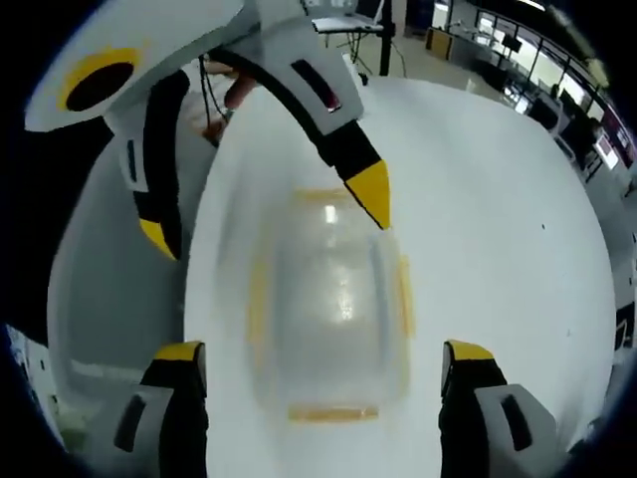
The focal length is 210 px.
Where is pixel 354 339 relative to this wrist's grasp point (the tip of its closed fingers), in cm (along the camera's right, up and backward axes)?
(2.3, -4.0, -7.2)

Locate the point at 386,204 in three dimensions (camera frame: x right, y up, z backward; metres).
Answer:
(0.035, 0.023, -0.110)

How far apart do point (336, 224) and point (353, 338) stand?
0.430ft

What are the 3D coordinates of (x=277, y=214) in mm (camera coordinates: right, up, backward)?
(-57, 40, -263)

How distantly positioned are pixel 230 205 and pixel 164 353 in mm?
237

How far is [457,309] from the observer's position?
20.0 cm

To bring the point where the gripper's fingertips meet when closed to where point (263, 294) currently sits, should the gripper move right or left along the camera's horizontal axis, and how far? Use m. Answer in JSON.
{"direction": "left", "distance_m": 0.076}

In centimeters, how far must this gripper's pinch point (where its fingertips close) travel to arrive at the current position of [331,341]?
8.4

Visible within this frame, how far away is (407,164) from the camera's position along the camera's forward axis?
28.5 cm

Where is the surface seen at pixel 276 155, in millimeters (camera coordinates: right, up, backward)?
(-72, 142, -307)

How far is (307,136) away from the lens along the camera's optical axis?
0.321 m

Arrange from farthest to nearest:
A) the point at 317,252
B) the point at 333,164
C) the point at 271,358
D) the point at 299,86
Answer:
the point at 317,252
the point at 271,358
the point at 333,164
the point at 299,86

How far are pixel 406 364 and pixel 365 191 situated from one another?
0.185 metres

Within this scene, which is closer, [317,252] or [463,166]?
[317,252]

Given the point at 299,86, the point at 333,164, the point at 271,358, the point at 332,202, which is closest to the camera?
the point at 299,86

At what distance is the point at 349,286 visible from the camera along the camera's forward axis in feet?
0.728

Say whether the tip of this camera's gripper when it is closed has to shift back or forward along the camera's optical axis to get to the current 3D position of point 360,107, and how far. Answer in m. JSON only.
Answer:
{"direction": "back", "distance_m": 0.054}

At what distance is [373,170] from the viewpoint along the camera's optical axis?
96mm

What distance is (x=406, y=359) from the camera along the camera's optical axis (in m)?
0.185

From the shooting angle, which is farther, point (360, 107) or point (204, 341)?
point (204, 341)

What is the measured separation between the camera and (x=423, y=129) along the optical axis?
12.67 inches

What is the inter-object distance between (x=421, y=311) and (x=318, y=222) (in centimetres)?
15.8

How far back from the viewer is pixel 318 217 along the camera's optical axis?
25.7 centimetres

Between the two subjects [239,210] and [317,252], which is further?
[239,210]

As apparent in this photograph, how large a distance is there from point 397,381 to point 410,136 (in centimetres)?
36.9

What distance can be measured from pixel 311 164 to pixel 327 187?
5.1 centimetres

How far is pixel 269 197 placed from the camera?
0.899 ft
